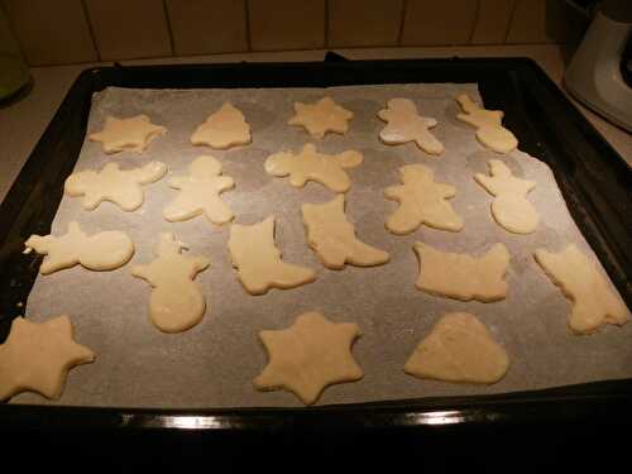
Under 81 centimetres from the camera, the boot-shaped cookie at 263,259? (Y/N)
Y.
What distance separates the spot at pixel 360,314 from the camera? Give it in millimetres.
Depth: 487 millimetres.
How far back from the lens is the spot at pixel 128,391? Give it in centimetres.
44.5 centimetres from the camera.
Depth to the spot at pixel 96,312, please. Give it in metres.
Around 0.482 metres.
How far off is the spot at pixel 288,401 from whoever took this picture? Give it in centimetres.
Maybe 44.5 centimetres.
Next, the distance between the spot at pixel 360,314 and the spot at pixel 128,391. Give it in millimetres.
Roughly 152 millimetres in a straight line.
